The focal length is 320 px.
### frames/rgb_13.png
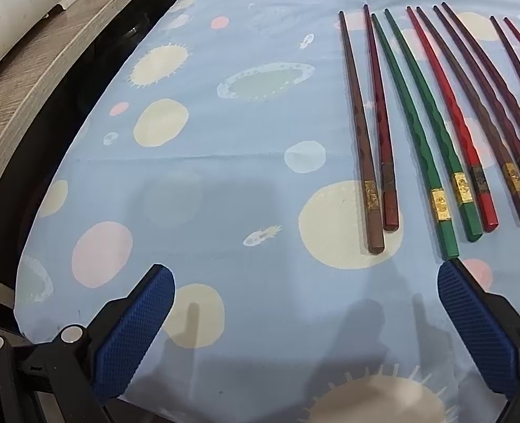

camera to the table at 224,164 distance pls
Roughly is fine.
roughly 0.20 m

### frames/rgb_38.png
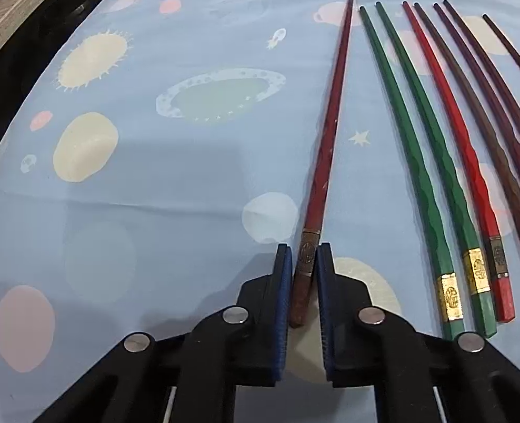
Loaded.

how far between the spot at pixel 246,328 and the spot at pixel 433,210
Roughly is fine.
roughly 0.10 m

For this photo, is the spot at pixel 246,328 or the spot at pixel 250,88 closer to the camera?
the spot at pixel 246,328

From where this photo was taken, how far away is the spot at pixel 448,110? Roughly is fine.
roughly 0.15 m

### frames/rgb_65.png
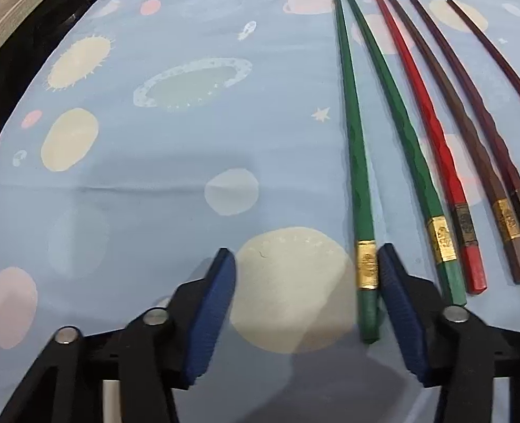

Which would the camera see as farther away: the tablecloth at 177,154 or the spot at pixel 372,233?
the tablecloth at 177,154

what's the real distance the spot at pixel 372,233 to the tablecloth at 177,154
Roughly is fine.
roughly 0.10 m

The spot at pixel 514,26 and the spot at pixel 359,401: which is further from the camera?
the spot at pixel 514,26

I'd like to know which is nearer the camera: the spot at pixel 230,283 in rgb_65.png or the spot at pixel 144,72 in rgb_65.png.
the spot at pixel 230,283 in rgb_65.png

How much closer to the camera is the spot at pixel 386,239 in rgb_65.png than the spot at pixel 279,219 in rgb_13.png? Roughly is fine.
0.05 m

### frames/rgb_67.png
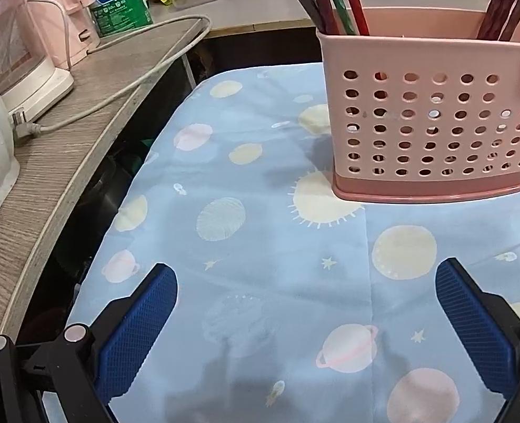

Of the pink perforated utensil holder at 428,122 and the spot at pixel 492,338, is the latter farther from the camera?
no

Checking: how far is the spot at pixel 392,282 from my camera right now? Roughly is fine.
roughly 0.22 m

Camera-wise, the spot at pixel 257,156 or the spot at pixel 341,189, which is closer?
the spot at pixel 341,189

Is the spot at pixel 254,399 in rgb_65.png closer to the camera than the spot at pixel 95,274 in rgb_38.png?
yes

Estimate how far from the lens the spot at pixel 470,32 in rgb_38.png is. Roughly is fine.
roughly 0.18 m

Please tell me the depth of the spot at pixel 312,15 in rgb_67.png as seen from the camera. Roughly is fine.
roughly 0.16 m

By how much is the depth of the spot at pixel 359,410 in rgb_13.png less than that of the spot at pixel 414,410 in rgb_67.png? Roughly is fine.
0.04 m

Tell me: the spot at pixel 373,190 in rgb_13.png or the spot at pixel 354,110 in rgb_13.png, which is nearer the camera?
the spot at pixel 373,190 in rgb_13.png

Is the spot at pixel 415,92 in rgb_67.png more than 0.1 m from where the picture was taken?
yes

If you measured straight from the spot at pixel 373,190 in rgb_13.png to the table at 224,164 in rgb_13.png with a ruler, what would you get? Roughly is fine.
roughly 0.09 m

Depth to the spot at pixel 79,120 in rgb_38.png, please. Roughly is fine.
roughly 0.18 m

